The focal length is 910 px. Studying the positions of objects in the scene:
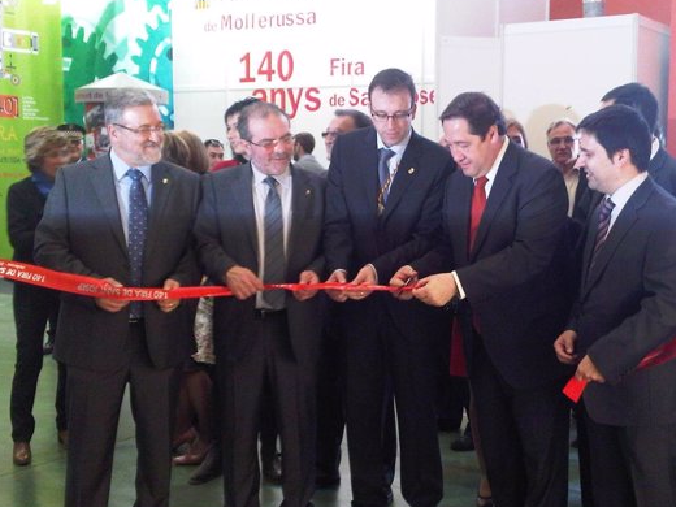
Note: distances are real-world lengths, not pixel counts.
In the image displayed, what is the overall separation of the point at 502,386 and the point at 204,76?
8.31 metres

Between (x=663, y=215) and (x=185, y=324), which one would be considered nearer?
(x=663, y=215)

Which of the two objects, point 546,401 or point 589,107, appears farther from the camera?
point 589,107

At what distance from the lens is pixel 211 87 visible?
10.9m

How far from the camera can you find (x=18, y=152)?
12.0m

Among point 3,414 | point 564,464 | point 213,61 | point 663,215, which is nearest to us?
point 663,215

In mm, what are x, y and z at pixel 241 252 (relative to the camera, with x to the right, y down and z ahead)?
(-381, -3, 3610)

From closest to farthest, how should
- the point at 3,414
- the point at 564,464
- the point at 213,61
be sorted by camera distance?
the point at 564,464
the point at 3,414
the point at 213,61

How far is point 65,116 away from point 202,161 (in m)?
8.63

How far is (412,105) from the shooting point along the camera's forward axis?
11.8 feet

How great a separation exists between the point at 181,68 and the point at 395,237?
8.16 metres

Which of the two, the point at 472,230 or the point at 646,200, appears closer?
the point at 646,200

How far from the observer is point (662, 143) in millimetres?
3922

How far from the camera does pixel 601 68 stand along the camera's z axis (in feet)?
22.5

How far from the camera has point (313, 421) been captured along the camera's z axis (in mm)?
3734

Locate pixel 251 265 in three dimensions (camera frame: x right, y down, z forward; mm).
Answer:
(-339, 49, 3604)

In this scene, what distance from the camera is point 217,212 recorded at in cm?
363

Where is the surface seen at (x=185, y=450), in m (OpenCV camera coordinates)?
(-0.83, 1.08, 5.03)

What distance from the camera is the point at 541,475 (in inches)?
129

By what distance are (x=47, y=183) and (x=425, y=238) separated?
7.50ft

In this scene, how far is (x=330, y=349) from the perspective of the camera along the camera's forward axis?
14.7 feet

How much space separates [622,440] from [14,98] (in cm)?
1069

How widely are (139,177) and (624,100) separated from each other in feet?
6.72
